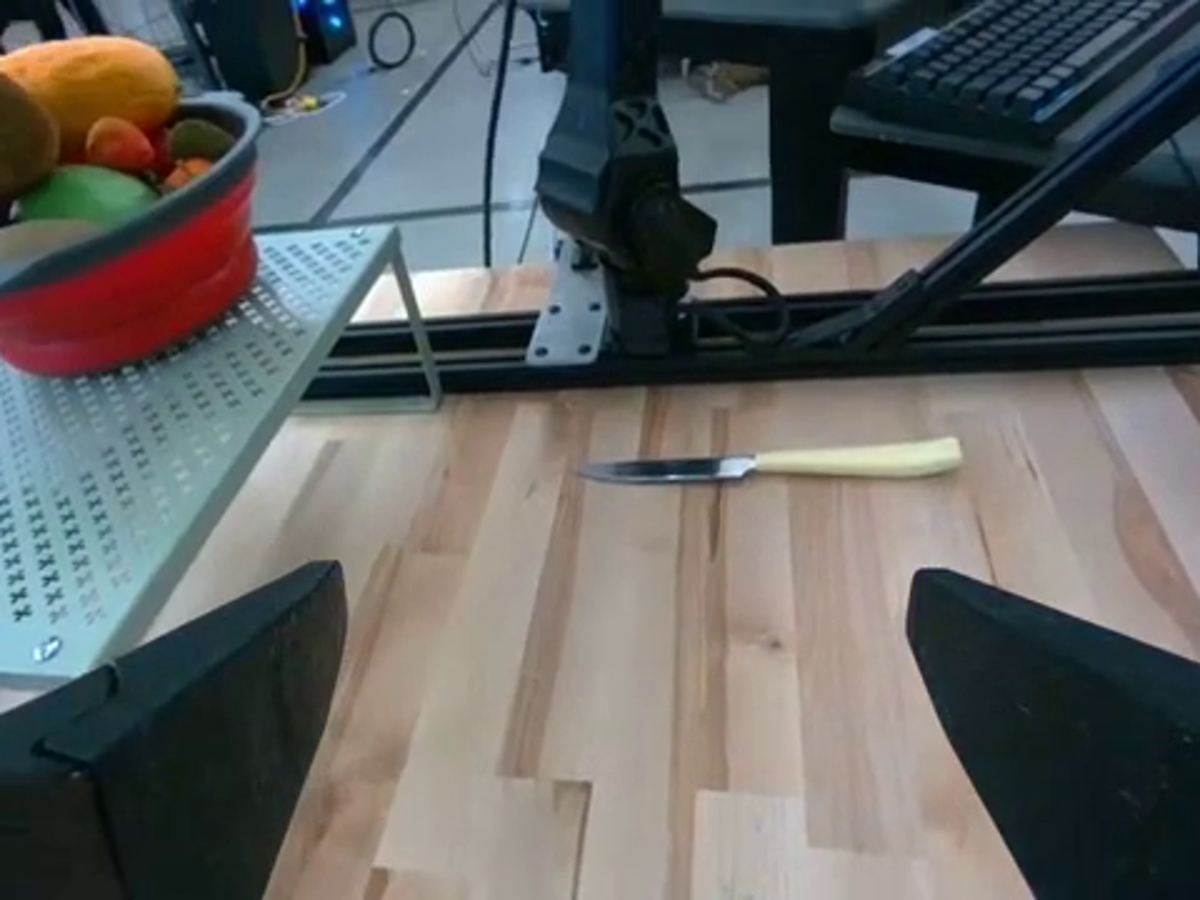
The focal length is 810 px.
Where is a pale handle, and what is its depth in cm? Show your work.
Position in the image: (926, 458)
Edges: (759, 470), (961, 455)
Size in the image = √((961 - 759)² + (470 - 455)²) = 203 px
True size ≈ 10.7 cm
Distance = focal length × true size / size in the image = 810 × 10.7 / 203 = 42.7 cm
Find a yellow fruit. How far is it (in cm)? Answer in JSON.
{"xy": [91, 76], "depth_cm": 41.1}
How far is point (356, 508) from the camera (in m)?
0.503
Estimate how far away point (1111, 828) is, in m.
0.074
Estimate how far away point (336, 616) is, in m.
0.103
